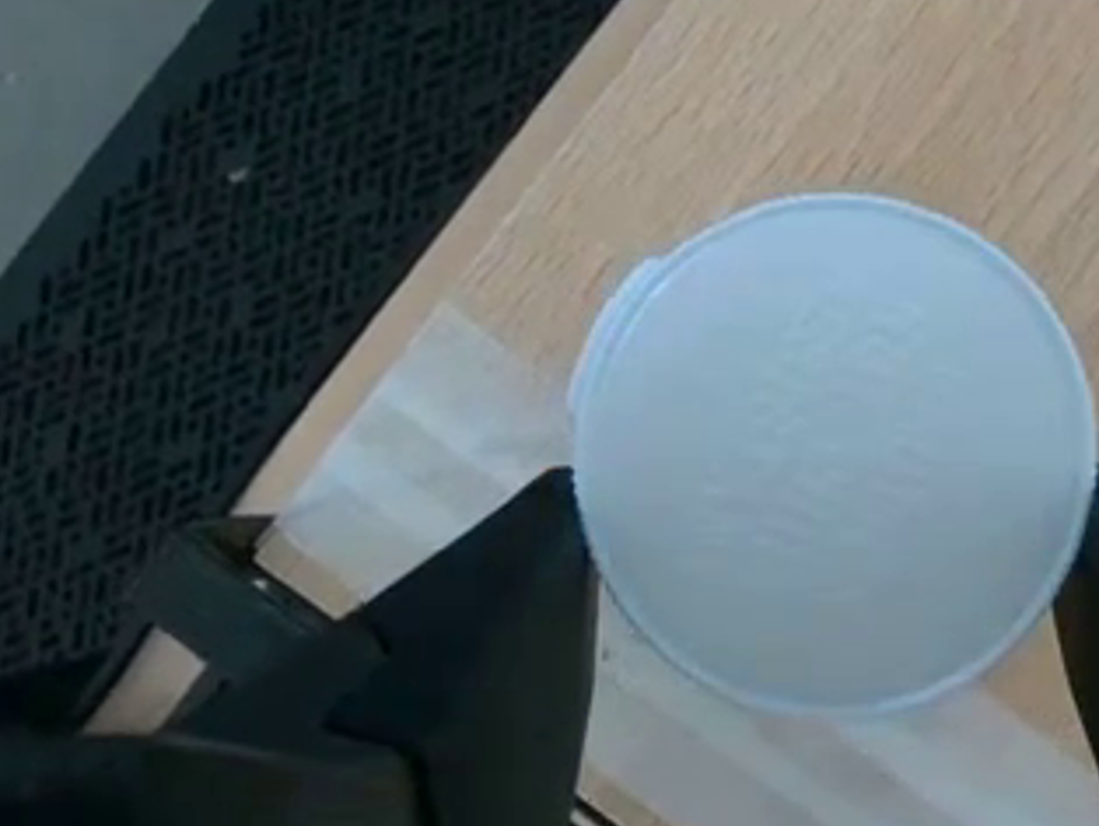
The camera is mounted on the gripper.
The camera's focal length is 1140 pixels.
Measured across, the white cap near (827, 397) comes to 4.3cm.
